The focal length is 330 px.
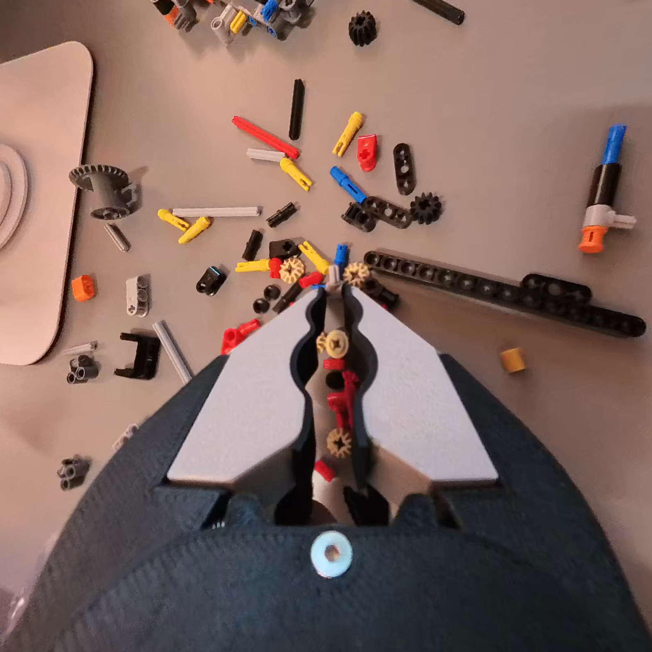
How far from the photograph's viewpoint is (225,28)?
18.5 cm

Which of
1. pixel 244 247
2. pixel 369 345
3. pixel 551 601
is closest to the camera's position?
pixel 551 601

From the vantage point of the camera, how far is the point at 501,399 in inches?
5.07

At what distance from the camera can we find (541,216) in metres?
0.130

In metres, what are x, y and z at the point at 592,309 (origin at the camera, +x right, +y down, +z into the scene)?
(0.095, -0.006, 0.115)

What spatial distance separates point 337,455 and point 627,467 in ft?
0.347

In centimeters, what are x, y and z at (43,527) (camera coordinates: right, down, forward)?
(-16.9, 12.1, 20.2)

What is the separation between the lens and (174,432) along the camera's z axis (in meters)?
0.073

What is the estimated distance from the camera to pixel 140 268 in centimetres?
19.8

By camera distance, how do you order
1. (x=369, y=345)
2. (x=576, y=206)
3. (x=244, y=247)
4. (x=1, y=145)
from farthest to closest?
1. (x=1, y=145)
2. (x=244, y=247)
3. (x=576, y=206)
4. (x=369, y=345)

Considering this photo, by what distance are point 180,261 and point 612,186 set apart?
0.200 meters

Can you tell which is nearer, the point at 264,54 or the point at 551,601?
the point at 551,601

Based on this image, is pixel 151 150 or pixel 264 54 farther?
pixel 151 150

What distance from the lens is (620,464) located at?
114 mm

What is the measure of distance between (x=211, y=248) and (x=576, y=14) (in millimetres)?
194

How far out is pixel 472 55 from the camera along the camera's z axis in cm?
14.6

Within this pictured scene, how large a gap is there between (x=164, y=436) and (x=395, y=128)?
15.9cm

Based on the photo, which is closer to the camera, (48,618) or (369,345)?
(48,618)

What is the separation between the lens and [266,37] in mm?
184

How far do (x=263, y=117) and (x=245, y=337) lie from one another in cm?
12.0

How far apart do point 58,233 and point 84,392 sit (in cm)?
10.6

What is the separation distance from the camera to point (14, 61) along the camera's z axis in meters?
0.255

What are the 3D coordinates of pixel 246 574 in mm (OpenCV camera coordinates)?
(-11, 36, 47)
